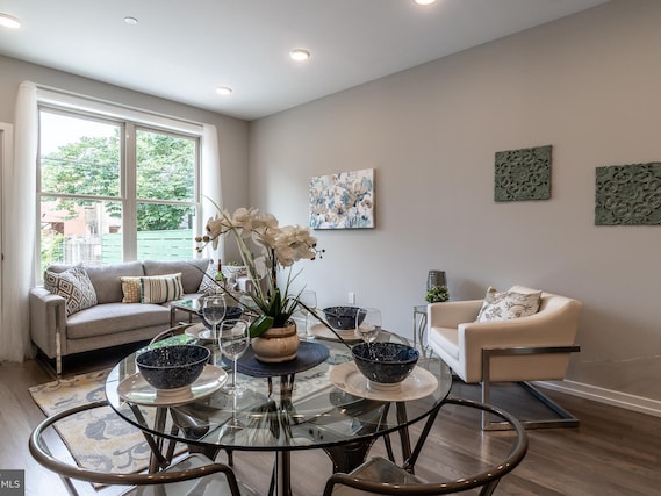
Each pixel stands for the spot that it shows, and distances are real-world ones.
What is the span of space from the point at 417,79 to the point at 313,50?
3.27ft

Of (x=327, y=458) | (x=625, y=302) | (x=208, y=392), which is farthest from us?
(x=625, y=302)

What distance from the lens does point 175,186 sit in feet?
15.1

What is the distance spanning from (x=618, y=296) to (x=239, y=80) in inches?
144

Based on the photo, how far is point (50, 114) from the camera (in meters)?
3.57

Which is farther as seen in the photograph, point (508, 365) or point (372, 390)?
point (508, 365)

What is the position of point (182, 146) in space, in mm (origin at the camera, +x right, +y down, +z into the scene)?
(-1843, -1260, 4661)

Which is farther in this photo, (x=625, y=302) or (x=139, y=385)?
(x=625, y=302)

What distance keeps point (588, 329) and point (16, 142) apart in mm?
4784

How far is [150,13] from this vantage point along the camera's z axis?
2.61 meters

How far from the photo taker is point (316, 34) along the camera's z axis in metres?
2.94

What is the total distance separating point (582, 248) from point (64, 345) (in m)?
3.93

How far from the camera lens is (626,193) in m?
2.51

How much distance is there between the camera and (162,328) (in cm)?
352

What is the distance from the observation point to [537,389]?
110 inches

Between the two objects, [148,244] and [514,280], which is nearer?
[514,280]

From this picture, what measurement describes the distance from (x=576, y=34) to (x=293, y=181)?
117 inches

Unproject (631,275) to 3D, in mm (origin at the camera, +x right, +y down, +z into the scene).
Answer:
(1925, 179, 2511)

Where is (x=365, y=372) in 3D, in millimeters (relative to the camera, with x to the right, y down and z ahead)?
(101, 367, 1124)

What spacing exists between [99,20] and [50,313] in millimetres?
2218

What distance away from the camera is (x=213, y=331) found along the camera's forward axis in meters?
1.59

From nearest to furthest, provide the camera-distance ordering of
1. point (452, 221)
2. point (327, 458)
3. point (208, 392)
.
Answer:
point (208, 392) → point (327, 458) → point (452, 221)

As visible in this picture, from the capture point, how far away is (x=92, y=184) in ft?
12.7
